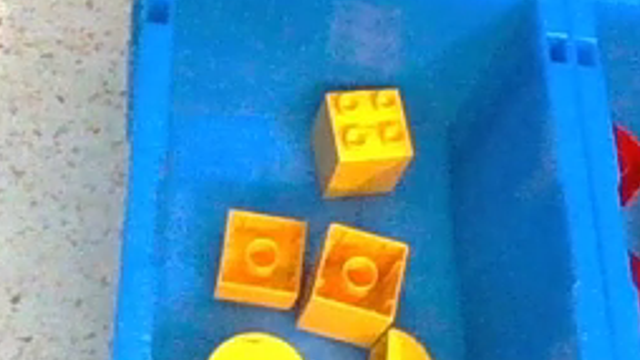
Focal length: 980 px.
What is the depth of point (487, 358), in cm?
38.2
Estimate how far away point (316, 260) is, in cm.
38.4
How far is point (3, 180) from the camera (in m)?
0.402
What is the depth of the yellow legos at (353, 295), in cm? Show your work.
Actual size ~ 4.4 cm
Endpoints: (340, 340), (372, 234)
Size in the image = sqrt((372 - 340)**2 + (340 - 234)**2) = 111 px
Depth = focal length * actual size / size in the image = 980 * 4.4 / 111 = 38.8 cm
